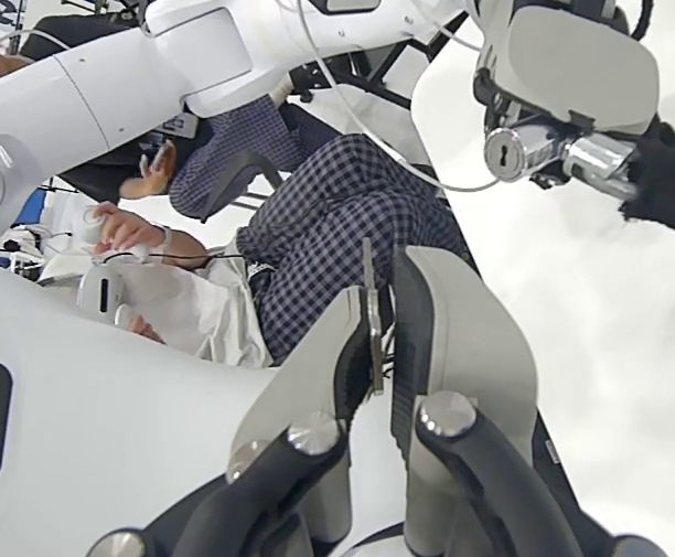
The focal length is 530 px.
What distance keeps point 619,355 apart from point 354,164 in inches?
27.59

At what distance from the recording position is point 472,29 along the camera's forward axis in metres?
0.67

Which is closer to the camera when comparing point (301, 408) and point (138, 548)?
point (138, 548)

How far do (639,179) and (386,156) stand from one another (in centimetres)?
96.1

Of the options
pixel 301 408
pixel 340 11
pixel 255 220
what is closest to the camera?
pixel 301 408

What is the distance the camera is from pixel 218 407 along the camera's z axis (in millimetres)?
453

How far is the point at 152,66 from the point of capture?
0.47 meters

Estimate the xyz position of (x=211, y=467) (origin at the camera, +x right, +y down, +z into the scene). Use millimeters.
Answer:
(-101, 149, 422)

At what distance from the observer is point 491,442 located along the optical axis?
0.08 metres

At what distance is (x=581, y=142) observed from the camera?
165 millimetres

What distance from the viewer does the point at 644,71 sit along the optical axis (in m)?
0.18

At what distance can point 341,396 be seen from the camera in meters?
0.10

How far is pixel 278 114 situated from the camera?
4.570 feet

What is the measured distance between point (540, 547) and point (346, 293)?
0.238ft

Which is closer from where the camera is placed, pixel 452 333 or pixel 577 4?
pixel 452 333

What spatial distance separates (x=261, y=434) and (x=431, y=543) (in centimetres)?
3.6

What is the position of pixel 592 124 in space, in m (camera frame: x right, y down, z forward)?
(0.084, -0.052, 0.168)
